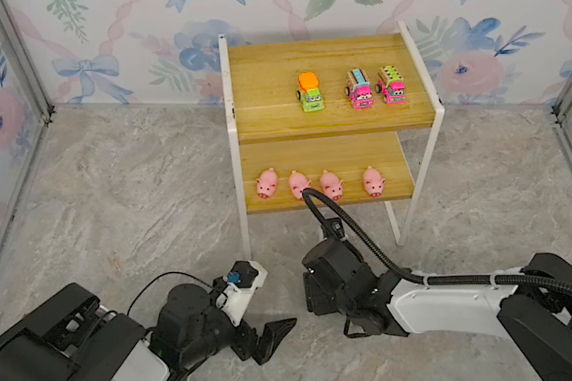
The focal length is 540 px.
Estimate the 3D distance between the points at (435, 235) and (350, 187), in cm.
24.7
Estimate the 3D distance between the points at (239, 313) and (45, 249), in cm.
43.0
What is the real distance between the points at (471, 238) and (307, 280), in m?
0.353
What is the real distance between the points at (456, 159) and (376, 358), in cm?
46.9
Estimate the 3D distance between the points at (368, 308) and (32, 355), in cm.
40.3
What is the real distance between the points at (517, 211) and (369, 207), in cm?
28.5
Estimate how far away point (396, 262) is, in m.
0.987
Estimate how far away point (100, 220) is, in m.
1.044
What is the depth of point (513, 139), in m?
1.170
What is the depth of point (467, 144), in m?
1.162
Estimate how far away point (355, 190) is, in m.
0.881
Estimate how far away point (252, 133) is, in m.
0.738
